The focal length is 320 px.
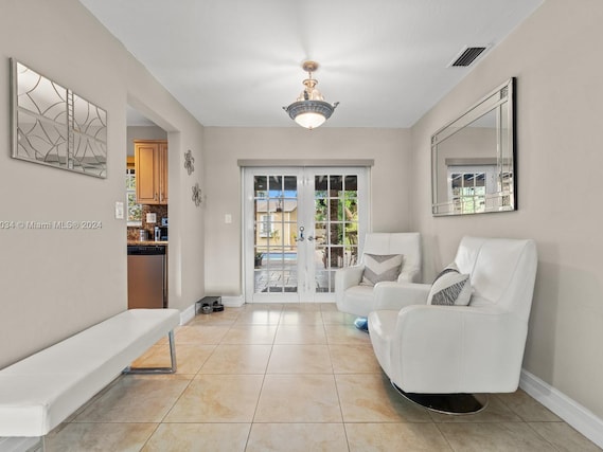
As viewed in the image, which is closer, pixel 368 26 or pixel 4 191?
pixel 4 191

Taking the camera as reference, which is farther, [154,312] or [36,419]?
[154,312]

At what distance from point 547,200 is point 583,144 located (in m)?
0.36

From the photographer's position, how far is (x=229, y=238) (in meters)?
4.23

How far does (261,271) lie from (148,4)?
10.6 feet

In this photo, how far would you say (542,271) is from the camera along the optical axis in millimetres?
1872

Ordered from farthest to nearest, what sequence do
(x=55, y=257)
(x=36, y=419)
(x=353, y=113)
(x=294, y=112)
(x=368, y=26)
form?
(x=353, y=113)
(x=294, y=112)
(x=368, y=26)
(x=55, y=257)
(x=36, y=419)

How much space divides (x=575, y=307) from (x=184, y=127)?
3649mm

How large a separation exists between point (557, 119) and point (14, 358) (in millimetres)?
3030

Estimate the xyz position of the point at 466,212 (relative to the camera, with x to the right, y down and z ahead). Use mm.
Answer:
(1427, -120, 2713)

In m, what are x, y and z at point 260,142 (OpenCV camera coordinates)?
(-0.55, -1.11, 4.21)

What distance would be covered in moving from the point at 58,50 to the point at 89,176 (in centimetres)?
69

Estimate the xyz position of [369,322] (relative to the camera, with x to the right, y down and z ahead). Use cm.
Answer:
(48, 68, 224)

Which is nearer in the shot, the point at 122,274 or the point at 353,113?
the point at 122,274

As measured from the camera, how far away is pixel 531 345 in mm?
1983

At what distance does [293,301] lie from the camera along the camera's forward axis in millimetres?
4393

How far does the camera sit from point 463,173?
2772mm

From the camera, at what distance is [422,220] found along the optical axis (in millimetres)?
3807

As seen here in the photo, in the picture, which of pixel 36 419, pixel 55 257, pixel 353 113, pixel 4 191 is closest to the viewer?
pixel 36 419

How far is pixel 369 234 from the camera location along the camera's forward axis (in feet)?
12.6

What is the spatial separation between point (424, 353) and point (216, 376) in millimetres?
1455

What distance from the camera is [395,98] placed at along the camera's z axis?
10.8 feet

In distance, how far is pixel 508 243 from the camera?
1874 millimetres
